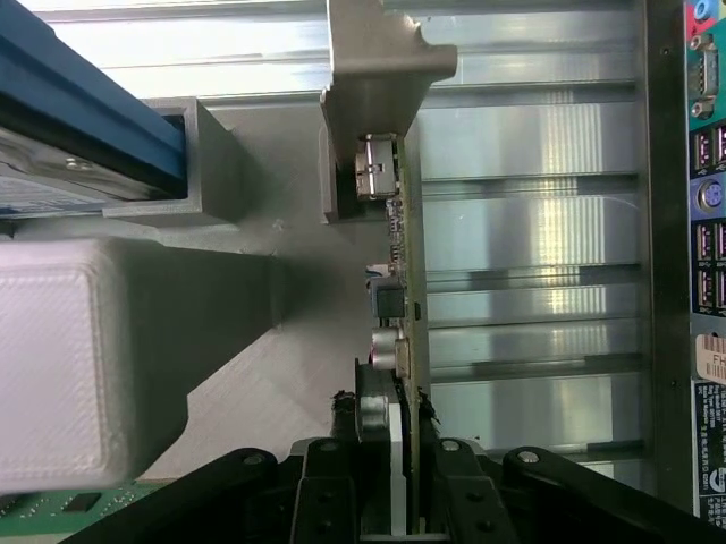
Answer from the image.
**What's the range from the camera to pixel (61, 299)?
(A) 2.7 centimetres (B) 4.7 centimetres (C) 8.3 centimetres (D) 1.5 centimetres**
B

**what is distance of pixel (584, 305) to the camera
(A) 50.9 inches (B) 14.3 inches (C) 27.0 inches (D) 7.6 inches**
D

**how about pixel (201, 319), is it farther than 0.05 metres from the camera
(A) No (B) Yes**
B

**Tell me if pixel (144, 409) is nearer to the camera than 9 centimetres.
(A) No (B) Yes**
B

